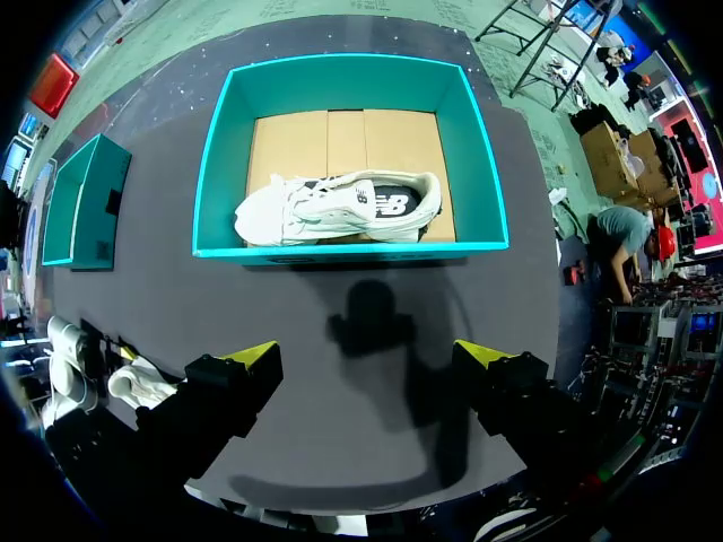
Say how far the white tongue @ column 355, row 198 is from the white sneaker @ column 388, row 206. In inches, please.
2.5
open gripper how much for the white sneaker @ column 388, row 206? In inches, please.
2.8
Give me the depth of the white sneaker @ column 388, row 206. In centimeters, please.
33.3
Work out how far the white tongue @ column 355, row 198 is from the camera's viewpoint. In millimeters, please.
285
